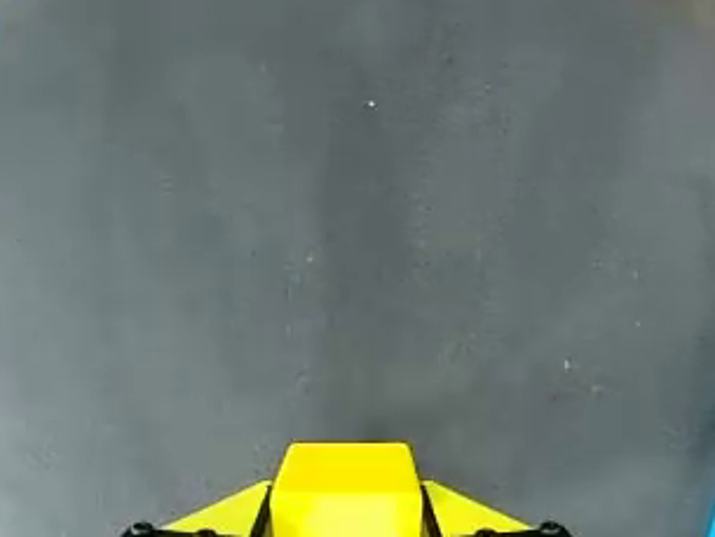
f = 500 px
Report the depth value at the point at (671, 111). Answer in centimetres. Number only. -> 12.2
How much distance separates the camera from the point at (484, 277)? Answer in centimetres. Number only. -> 12.7
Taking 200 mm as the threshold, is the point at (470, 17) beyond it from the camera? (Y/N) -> N
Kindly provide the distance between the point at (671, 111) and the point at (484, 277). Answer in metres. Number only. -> 0.080
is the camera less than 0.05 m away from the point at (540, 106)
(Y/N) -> N
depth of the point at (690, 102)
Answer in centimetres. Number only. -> 12.2
